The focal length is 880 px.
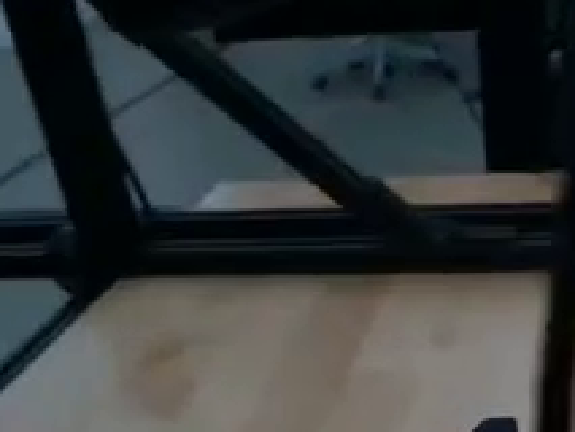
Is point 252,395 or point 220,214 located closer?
point 252,395

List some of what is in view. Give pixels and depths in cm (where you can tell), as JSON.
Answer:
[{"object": "black frame rail", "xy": [430, 236], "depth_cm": 58.5}, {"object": "cord", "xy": [565, 279]}]

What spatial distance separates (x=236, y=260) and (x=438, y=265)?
0.469 feet

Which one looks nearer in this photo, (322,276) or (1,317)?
(322,276)

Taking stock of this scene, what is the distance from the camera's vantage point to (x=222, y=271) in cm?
64.0

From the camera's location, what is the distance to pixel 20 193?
3.206m

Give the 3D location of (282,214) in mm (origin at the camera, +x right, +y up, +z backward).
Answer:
(-1, 0, -662)

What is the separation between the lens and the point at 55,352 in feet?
1.900

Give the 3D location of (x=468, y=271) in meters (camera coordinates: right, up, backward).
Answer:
(0.120, -0.036, -0.577)

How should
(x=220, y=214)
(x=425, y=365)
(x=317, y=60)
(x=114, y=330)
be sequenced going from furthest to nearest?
(x=317, y=60), (x=220, y=214), (x=114, y=330), (x=425, y=365)

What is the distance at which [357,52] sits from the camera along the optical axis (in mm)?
3878

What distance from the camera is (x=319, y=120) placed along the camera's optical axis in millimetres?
3458

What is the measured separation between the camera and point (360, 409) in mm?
457

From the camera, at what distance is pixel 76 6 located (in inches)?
23.87

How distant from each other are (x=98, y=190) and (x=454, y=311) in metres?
0.265

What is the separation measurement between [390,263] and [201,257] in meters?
0.136

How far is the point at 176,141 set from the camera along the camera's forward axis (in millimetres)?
3347
